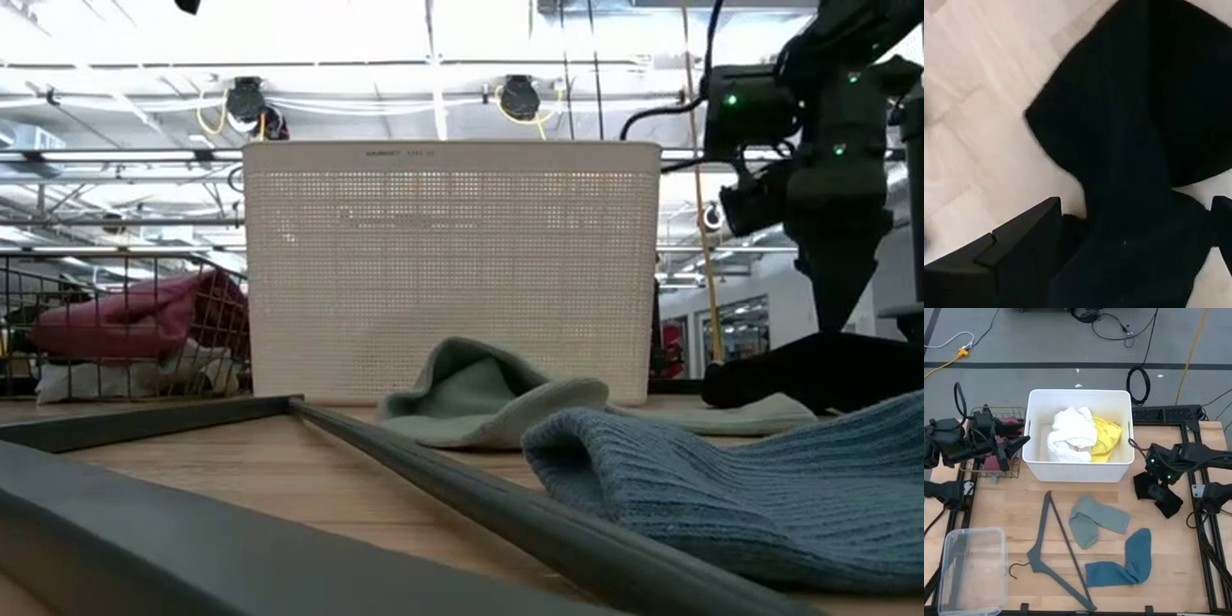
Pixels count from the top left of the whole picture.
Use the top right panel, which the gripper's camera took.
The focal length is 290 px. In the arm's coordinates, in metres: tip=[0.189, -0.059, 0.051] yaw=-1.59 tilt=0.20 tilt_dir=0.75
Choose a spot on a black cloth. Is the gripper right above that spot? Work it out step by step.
Black cloth: pixel (1164, 130)
Going straight down, the gripper lands at: (1139, 174)
Gap right in the picture: about 0.014 m
Gap up in the picture: about 0.023 m
Picture right, in the arm's axes = (cos(yaw), sin(yaw)) = (cos(-1.59), sin(-1.59)) = (-0.019, -1.000)
Picture up, in the arm's axes = (-sin(yaw), cos(yaw)) = (1.000, -0.019)
Move = gap right * picture right + gap up * picture up = 0.014 * (-0.019, -1.000) + 0.023 * (1.000, -0.019) = (0.023, -0.014) m
Goal = tip + move = (0.189, -0.059) + (0.023, -0.014) = (0.212, -0.073) m
Length of the move = sqrt(0.023^2 + (-0.014)^2) = 0.027 m
Lined up (within 0.02 m)? 0.027 >= 0.02, so no
